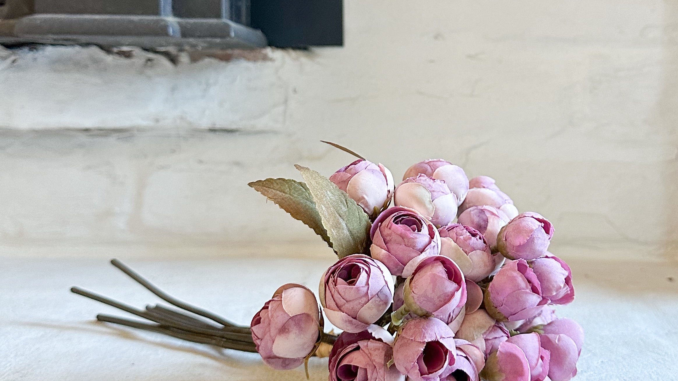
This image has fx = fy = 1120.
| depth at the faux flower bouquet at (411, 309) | 48.5 cm |
